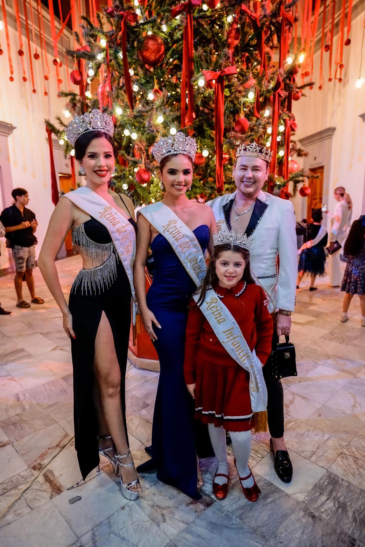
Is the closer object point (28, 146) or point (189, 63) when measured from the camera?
point (189, 63)

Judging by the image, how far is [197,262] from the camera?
1318mm

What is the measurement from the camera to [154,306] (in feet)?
4.41

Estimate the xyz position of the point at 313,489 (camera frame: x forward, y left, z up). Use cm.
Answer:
(143, -60, -99)

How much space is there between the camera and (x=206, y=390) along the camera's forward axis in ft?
4.22

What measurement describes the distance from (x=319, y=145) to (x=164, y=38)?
19.4 ft

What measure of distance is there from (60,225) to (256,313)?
0.87 metres

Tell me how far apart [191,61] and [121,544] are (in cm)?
257

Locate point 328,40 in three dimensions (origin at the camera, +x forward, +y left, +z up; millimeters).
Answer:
(6129, -2880, 4619)

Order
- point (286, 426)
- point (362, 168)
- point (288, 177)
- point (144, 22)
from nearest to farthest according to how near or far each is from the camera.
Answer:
1. point (286, 426)
2. point (144, 22)
3. point (288, 177)
4. point (362, 168)

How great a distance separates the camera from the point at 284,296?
139 centimetres

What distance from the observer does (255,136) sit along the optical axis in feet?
8.38

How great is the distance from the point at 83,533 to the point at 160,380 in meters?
0.65

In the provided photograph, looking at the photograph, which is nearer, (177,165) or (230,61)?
(177,165)

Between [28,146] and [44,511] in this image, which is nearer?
[44,511]

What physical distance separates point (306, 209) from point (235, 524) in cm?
796

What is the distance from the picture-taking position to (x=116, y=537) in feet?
4.02

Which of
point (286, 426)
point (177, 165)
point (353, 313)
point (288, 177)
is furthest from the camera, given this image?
point (353, 313)

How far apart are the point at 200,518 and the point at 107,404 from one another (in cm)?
61

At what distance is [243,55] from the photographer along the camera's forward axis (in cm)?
278

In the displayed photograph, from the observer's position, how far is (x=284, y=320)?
143 centimetres

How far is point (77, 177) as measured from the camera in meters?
8.87

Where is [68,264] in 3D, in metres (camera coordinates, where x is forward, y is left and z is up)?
(7.11, 2.60, 0.20)
